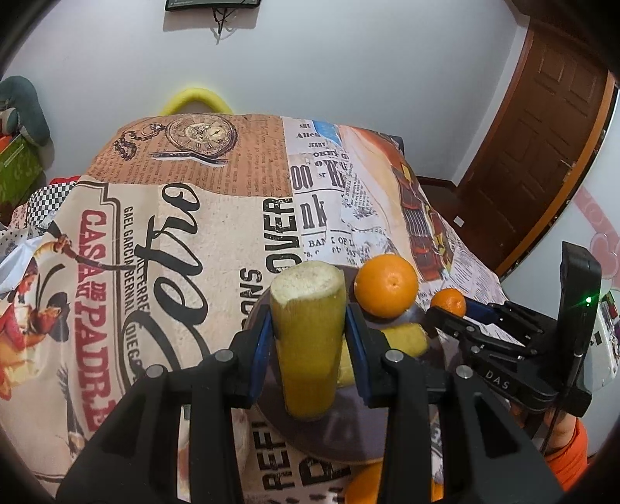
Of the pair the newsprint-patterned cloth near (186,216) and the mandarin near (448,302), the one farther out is the newsprint-patterned cloth.
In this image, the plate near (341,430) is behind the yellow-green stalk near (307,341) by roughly 4.0 centimeters.
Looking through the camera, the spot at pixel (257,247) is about 26.5 centimeters away.
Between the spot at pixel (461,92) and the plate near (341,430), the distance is 194.1 centimeters.
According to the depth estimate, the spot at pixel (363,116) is 121.2 centimeters from the camera.
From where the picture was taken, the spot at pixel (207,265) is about 23.1 centimeters away.
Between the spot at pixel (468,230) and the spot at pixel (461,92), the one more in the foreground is the spot at pixel (461,92).
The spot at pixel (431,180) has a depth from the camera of 182.0 centimeters.
